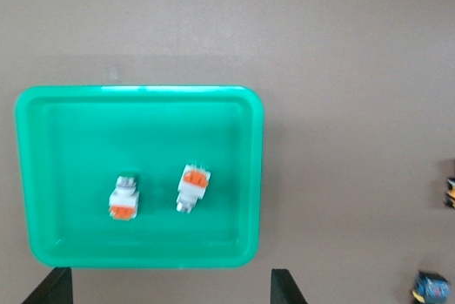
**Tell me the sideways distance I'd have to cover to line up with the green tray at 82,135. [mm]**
Left by 150 millimetres.

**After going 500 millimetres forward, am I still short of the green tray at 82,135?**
Nope.

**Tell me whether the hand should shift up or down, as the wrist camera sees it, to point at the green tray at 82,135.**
Up.

